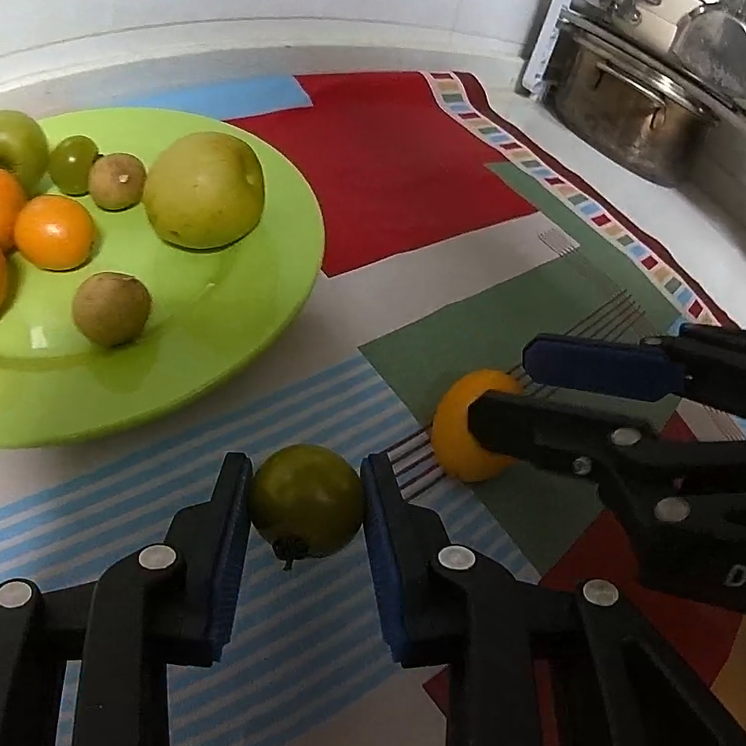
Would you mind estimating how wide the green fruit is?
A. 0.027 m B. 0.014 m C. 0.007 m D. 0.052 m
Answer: A. 0.027 m
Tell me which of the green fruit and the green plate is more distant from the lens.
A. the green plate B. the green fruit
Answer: A. the green plate
